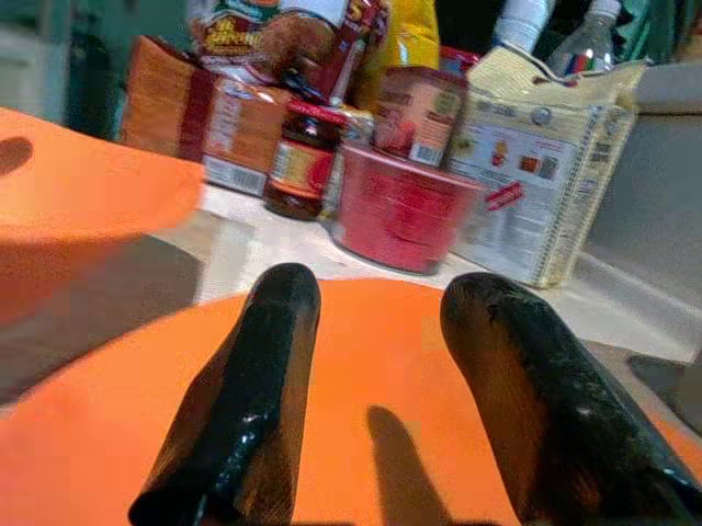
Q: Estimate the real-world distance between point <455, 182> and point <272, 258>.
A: 0.148 metres
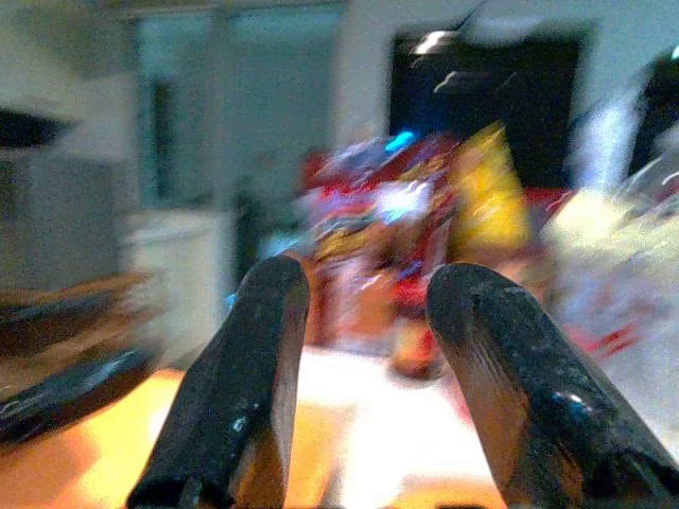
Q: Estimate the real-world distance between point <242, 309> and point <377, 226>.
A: 0.435 metres
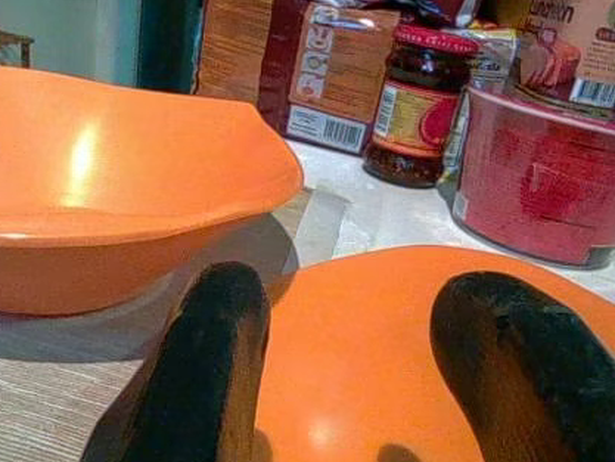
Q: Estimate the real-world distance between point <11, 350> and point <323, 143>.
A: 0.350 metres
